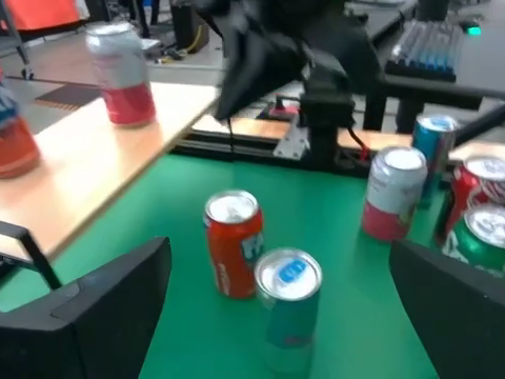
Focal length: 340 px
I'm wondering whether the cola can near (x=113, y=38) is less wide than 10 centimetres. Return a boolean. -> true
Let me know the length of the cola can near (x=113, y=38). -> about 13.1 centimetres
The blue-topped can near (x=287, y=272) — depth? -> about 27.5 centimetres
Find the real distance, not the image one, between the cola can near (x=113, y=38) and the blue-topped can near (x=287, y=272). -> about 35.2 centimetres
